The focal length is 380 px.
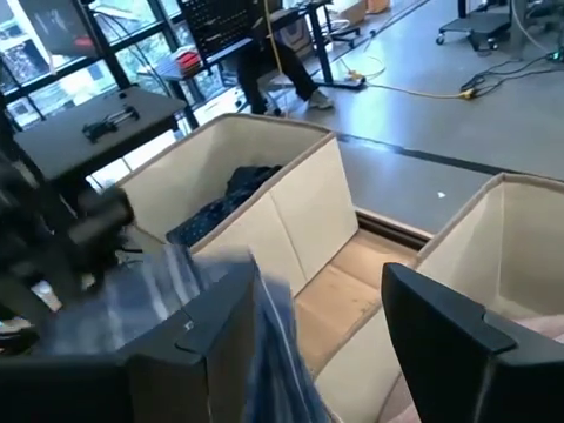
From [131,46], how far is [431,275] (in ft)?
11.933

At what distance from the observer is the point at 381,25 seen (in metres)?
4.373

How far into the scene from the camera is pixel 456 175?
212.9 cm

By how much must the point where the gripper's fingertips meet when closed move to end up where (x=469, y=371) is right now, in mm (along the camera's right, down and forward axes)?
(19, 9, -44)

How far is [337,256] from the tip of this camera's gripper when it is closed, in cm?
55.7

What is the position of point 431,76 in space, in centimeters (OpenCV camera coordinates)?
(124.5, -111.7, 312.9)

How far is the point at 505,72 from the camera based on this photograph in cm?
280.9

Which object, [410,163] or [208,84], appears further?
[208,84]

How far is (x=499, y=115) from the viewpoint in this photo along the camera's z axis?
7.987 ft

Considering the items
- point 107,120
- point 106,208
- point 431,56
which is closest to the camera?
point 106,208

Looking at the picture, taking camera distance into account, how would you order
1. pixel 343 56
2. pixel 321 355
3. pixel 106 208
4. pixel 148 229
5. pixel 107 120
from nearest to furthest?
pixel 106 208 → pixel 321 355 → pixel 148 229 → pixel 107 120 → pixel 343 56

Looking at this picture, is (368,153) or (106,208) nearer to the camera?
(106,208)

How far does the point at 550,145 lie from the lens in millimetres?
2069

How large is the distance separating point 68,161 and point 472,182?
1.891 metres

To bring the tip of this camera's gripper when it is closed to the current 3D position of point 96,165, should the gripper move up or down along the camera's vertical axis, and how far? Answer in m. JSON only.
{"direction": "up", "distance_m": 0.144}

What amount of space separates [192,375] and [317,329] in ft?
1.752

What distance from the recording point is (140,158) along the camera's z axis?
1075 mm

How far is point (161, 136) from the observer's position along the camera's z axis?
109.4cm

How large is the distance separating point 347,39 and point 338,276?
4073 millimetres

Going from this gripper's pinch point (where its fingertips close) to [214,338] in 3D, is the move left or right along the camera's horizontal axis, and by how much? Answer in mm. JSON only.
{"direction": "left", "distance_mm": 25}

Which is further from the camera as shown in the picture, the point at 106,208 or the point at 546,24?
the point at 546,24

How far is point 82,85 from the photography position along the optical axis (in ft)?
11.256

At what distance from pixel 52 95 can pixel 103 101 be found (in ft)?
8.014

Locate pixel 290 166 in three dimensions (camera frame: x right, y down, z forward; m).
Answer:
(0.013, -0.063, 0.534)

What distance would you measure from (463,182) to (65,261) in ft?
6.948

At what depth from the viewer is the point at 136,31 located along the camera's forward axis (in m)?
3.335

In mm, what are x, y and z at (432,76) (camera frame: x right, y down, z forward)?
(1252, -1115, 3121)
